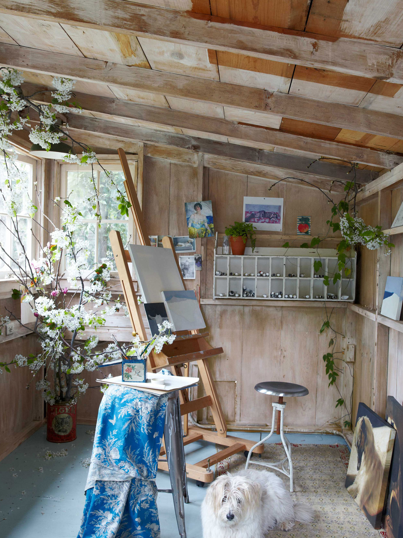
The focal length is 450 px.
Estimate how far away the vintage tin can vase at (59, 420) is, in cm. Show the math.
Endpoints: (62, 403), (62, 442)
Actual size ≈ 32.4 cm
Apparent size = 442 − 403 = 39 px
Distance from the camera = focal length × actual size / apparent size = 450 × 32.4 / 39 = 373.8 cm
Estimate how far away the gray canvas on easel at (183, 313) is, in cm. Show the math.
Endpoints: (177, 290), (189, 330)
Actual size ≈ 30.5 cm
Apparent size = √((189 − 177)² + (330 − 290)²) = 42 px
Distance from the camera = focal length × actual size / apparent size = 450 × 30.5 / 42 = 326.8 cm
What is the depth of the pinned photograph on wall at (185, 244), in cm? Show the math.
Endpoints: (173, 244), (195, 244)
Actual size ≈ 19.7 cm
Apparent size = 195 − 173 = 22 px
Distance from the camera = focal length × actual size / apparent size = 450 × 19.7 / 22 = 403.0 cm
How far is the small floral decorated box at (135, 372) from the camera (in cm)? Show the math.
Endpoints: (121, 370), (146, 370)
Actual size ≈ 13.1 cm
Apparent size = 146 − 121 = 25 px
Distance from the camera = focal length × actual size / apparent size = 450 × 13.1 / 25 = 235.8 cm
